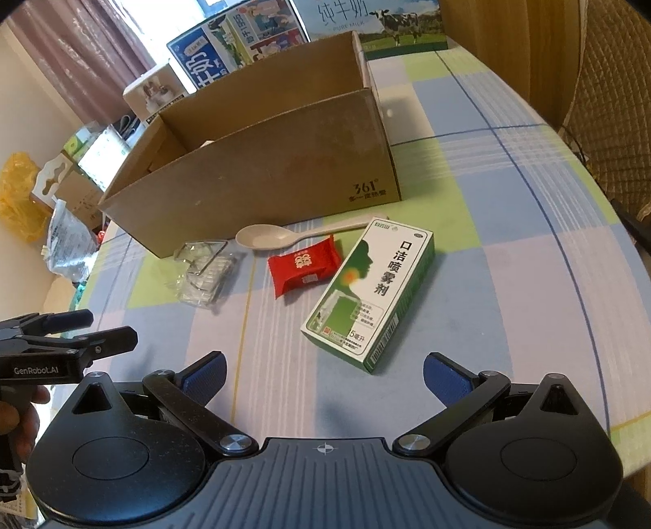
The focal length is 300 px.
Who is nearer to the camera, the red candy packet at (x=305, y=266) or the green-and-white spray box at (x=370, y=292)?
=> green-and-white spray box
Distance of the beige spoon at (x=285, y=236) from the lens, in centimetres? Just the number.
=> 31.2
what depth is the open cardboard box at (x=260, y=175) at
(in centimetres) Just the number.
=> 26.0
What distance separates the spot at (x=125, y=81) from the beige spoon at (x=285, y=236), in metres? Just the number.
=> 1.642
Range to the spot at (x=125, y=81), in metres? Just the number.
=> 1.099
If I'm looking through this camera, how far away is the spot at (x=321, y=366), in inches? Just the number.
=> 9.0
